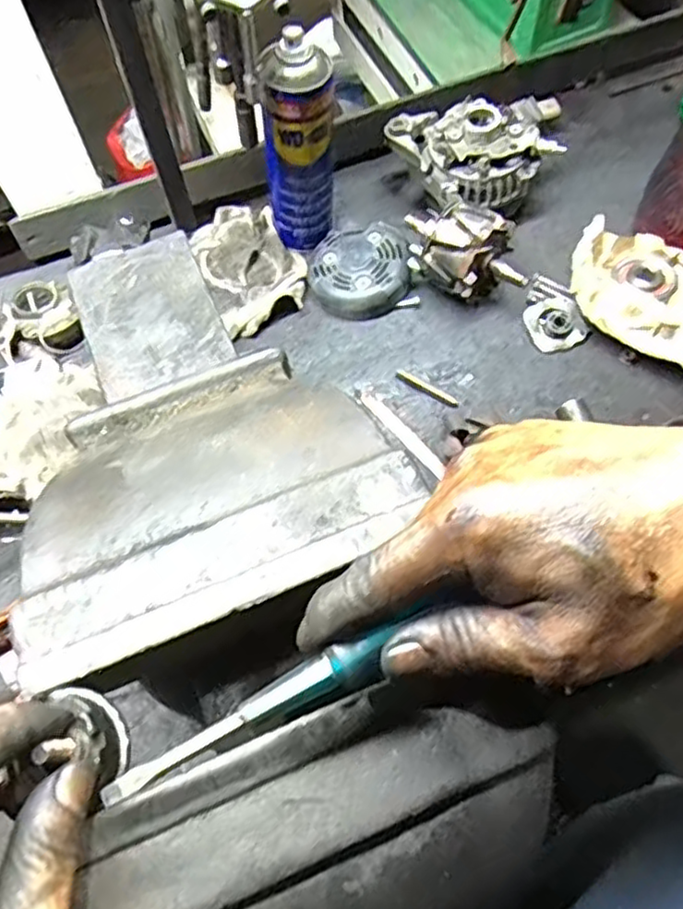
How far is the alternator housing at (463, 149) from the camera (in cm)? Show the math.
Edge pixels: (389, 147), (566, 147)
True span ≈ 18.0 cm
Span in the image = 566 − 389 = 177 px
Focal length ≈ 690 px
Distance = focal length × true span / span in the image = 690 × 18.0 / 177 = 70.2 cm
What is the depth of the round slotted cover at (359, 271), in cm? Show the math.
Edge pixels: (308, 272), (410, 272)
True span ≈ 10.3 cm
Span in the image = 410 − 308 = 102 px
Distance = focal length × true span / span in the image = 690 × 10.3 / 102 = 69.7 cm
